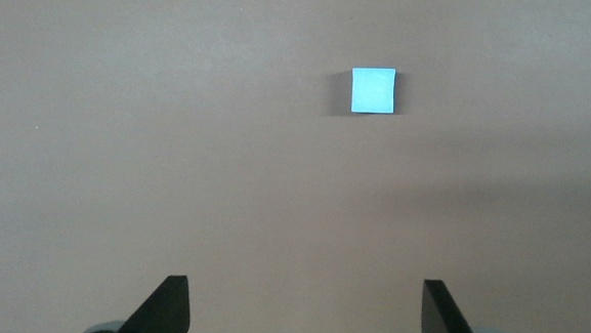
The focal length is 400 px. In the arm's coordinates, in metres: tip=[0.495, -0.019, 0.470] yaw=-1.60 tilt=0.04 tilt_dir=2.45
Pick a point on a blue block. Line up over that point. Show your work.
Blue block: at (373, 91)
Going straight down, the gripper lands at: (332, 155)
Error right in the image ≈ 0.060 m
Error up in the image ≈ 0.097 m
Image right, in the arm's axes = (cos(yaw), sin(yaw)) = (cos(-1.60), sin(-1.60)) = (-0.029, -1.000)
Image up, in the arm's axes = (-sin(yaw), cos(yaw)) = (1.000, -0.029)
Move = error right × image right + error up × image up = 0.060 × (-0.029, -1.000) + 0.097 × (1.000, -0.029) = (0.095, -0.063) m
Target = tip + move = (0.495, -0.019) + (0.095, -0.063) = (0.590, -0.082) m
Length of the move = √(0.095² + (-0.063)²) = 0.114 m
Lined up already (within 0.02 m)? 0.114 ≥ 0.02, so no
